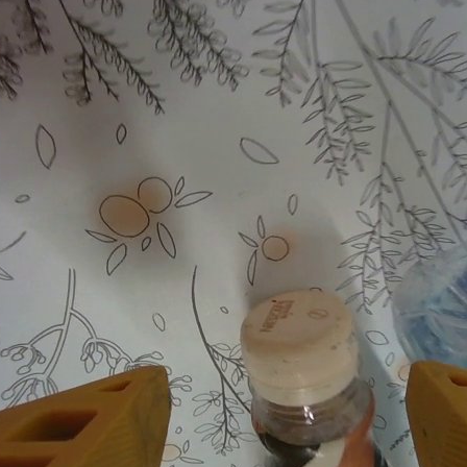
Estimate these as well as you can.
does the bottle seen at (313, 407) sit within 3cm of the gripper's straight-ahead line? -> Yes.
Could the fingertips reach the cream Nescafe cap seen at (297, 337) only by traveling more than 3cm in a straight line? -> No.
